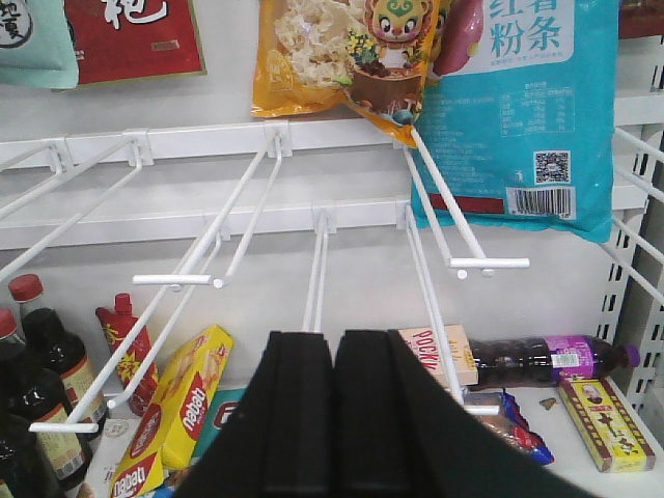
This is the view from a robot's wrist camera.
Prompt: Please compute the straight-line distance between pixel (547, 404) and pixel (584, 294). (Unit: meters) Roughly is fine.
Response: 0.15

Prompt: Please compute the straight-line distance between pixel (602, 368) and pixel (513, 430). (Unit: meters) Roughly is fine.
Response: 0.18

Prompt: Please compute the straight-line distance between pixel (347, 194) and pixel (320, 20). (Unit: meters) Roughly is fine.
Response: 0.21

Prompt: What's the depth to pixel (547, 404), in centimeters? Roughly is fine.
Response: 66

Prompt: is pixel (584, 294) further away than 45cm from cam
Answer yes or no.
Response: yes

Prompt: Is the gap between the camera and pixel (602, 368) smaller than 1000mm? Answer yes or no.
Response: yes

